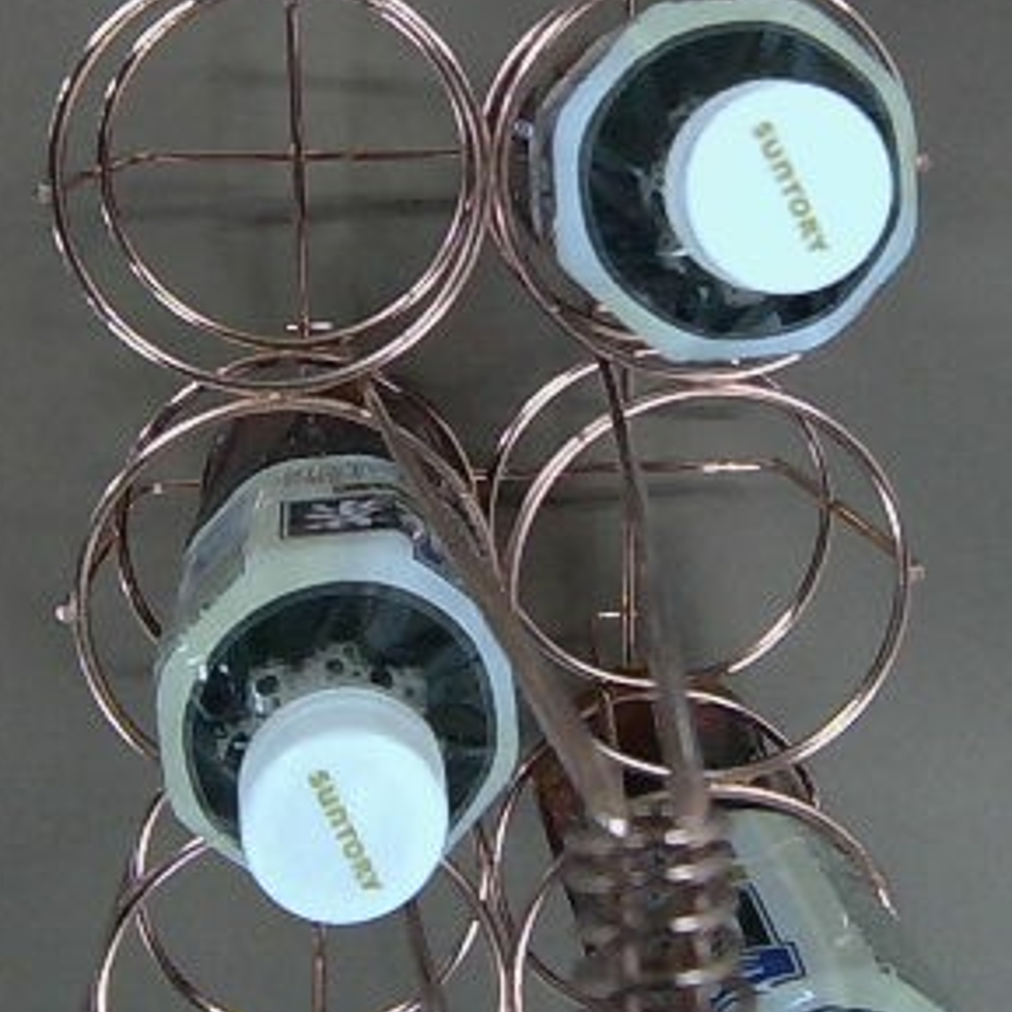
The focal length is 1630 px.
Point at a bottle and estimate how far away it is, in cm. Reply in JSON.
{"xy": [337, 733], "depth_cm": 25.0}
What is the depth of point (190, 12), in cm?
42.8
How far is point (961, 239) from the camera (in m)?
0.448
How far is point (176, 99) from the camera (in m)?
0.443
